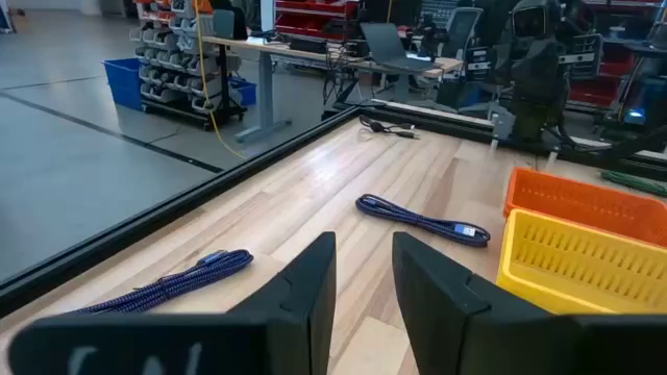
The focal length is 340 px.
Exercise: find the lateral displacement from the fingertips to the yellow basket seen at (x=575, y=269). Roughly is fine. Right: 22 centimetres
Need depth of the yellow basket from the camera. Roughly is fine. 32 centimetres
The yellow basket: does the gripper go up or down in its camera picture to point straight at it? Down
